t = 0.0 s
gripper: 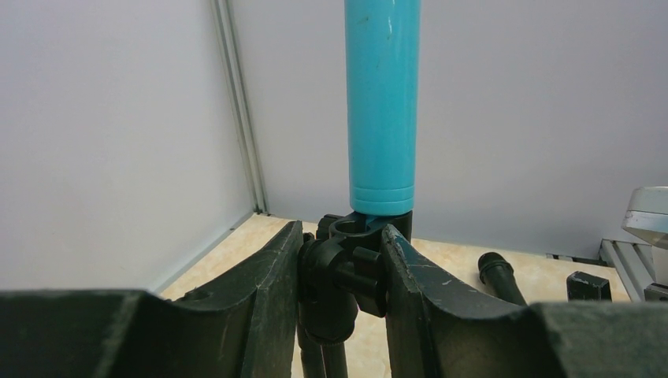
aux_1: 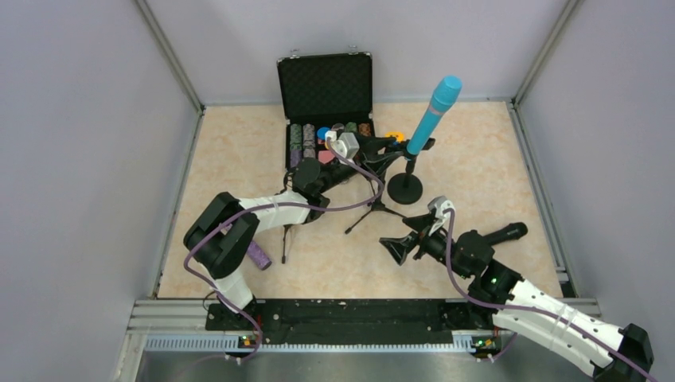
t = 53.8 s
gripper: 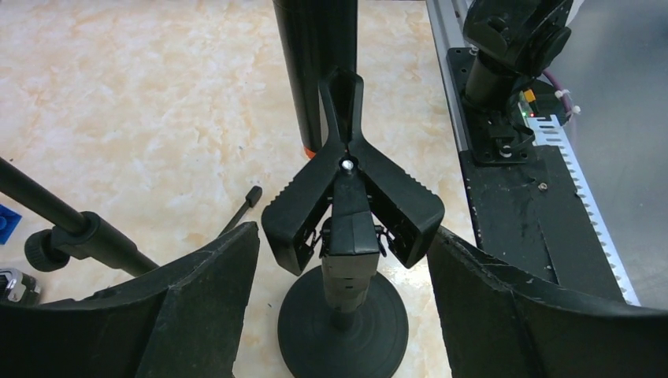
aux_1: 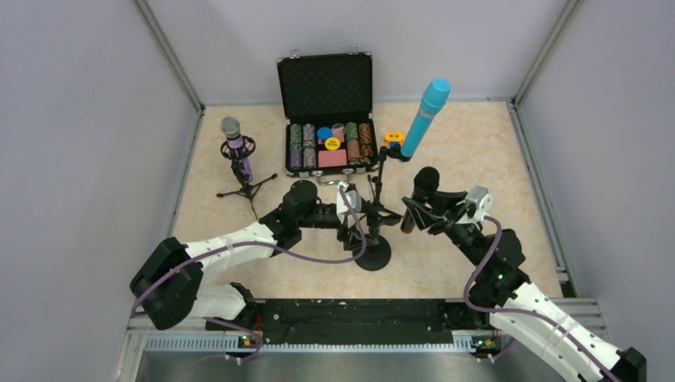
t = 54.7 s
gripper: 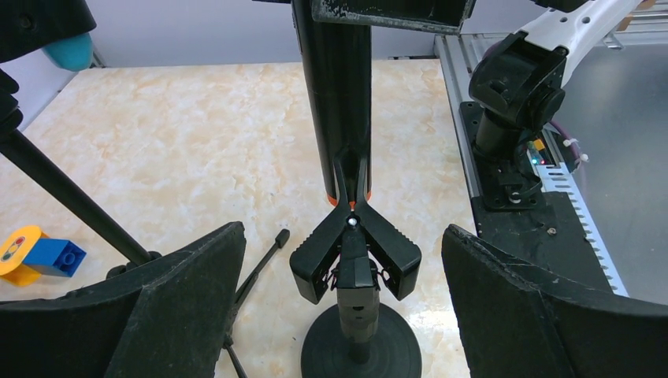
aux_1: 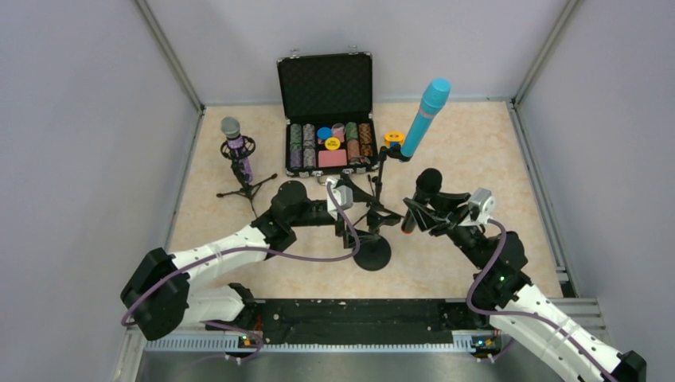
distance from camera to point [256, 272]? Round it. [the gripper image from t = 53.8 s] Roughly 13 in.
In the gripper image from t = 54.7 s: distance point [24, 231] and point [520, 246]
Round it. Somewhere around 22 in.
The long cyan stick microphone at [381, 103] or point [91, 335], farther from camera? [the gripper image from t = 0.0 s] The long cyan stick microphone at [381, 103] is the farther one.
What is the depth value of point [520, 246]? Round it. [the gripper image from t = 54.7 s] 15 in.
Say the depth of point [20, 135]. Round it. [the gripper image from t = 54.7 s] Close to 5 in.
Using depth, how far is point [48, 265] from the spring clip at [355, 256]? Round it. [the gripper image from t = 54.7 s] 16 in or so.
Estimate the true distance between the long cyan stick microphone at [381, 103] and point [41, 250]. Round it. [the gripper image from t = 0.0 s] roughly 20 in
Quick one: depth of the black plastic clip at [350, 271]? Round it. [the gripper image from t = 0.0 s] Around 5 in.
